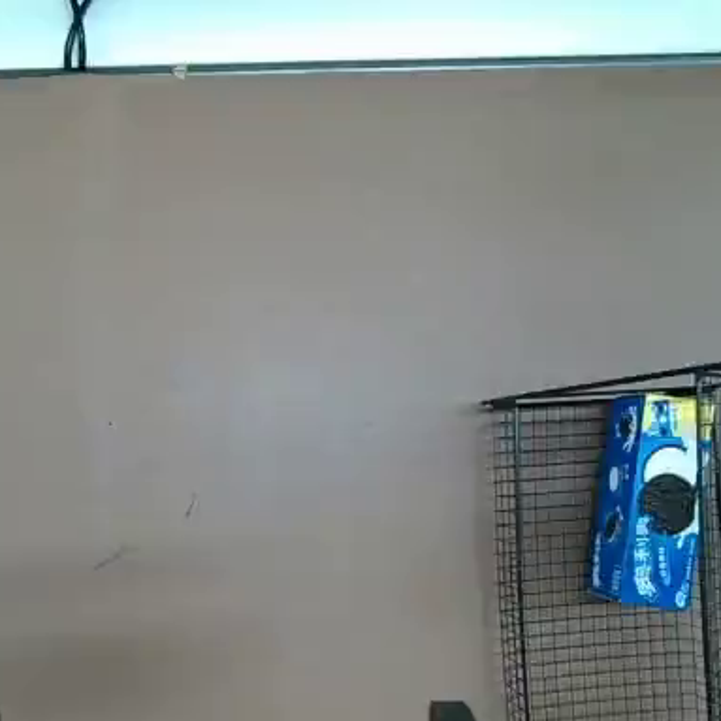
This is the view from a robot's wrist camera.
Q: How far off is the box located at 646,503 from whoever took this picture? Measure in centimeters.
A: ~59.0 cm.
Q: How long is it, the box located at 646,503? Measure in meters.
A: ~0.169 m.
